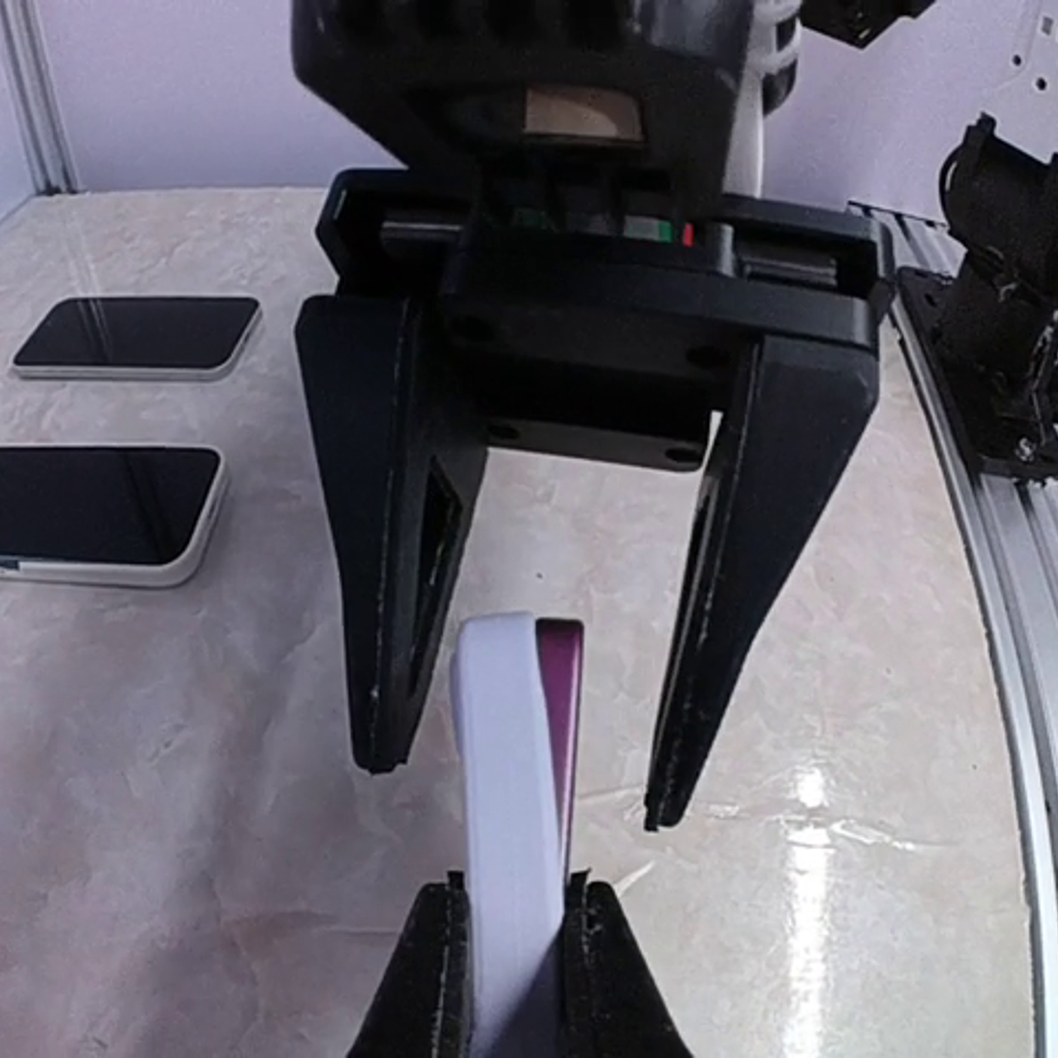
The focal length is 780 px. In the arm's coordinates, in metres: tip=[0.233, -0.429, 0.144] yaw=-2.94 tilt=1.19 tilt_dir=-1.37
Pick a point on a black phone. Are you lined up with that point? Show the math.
Black phone: at (188, 340)
Going straight down, the gripper lands at: (512, 915)
Error right in the image ≈ -0.172 m
Error up in the image ≈ 0.323 m
Image right, in the arm's axes = (cos(yaw), sin(yaw)) = (cos(-2.94), sin(-2.94)) = (-0.980, -0.200)
Image up, in the arm's axes = (-sin(yaw), cos(yaw)) = (0.200, -0.980)
Move = error right × image right + error up × image up = -0.172 × (-0.980, -0.200) + 0.323 × (0.200, -0.980) = (0.233, -0.282) m
Goal = tip + move = (0.233, -0.429) + (0.233, -0.282) = (0.466, -0.711) m
Length of the move = √(0.233² + (-0.282)²) = 0.366 m
Lined up (within 0.02 m)? 0.366 ≥ 0.02, so no
